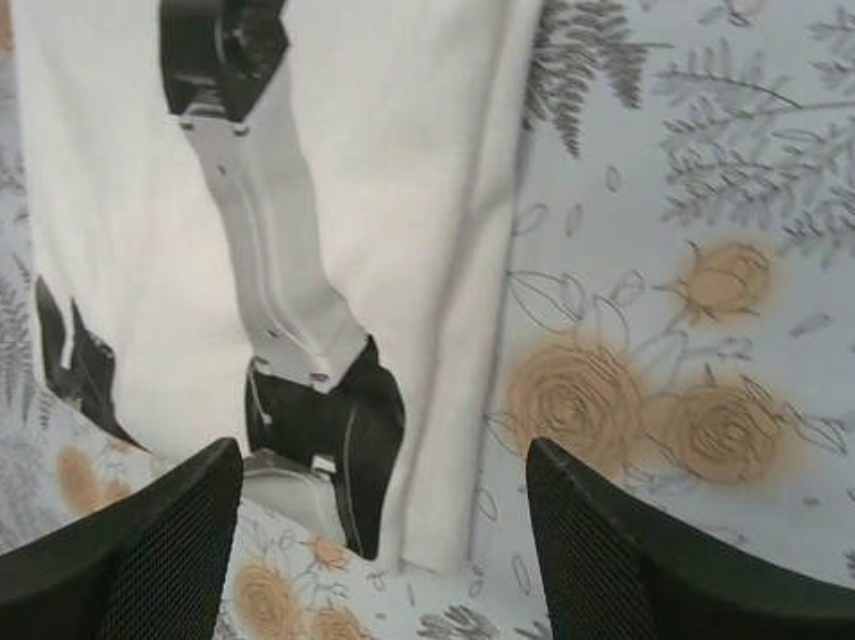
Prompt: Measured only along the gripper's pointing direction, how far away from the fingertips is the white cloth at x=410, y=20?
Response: Estimated 10.8 centimeters.

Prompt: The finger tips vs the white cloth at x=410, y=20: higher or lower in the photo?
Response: In the photo, the finger tips appear lower than the white cloth at x=410, y=20.

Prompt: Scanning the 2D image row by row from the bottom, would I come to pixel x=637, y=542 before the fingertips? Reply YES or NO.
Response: YES.

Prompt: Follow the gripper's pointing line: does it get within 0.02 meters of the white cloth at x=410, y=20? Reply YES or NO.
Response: NO

